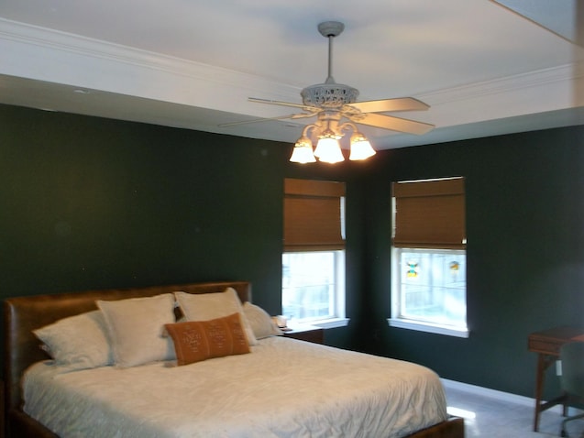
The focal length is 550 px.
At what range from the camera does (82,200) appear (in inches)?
161

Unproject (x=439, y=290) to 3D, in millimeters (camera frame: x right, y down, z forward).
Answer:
(1460, 712, 5464)

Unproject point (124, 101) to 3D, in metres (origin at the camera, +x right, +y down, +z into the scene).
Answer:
(-1.12, -0.79, 3.69)

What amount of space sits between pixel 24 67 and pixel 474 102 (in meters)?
3.21

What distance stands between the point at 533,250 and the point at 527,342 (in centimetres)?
79

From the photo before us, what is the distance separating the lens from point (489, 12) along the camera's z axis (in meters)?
2.89

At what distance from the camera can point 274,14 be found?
2940mm

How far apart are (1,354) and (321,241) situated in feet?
9.94

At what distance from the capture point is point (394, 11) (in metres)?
2.90

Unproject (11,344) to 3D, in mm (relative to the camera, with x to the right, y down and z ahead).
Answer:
(-1794, 806, 3533)

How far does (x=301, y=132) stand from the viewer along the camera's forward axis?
15.9ft

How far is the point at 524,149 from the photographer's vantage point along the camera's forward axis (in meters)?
4.80

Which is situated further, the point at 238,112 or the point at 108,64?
the point at 238,112

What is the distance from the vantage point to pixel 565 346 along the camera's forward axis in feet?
12.2

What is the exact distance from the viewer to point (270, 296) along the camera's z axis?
522cm

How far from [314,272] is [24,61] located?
3.41 m

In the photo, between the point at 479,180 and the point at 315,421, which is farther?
the point at 479,180

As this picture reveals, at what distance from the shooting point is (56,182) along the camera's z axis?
3.96 meters

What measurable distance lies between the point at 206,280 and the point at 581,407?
3.22 metres

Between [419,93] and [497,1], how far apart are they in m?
3.51

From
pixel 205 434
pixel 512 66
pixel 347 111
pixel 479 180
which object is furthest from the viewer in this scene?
pixel 479 180

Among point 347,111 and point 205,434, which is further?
point 347,111

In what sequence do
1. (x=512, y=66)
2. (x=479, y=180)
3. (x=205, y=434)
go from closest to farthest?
(x=205, y=434)
(x=512, y=66)
(x=479, y=180)
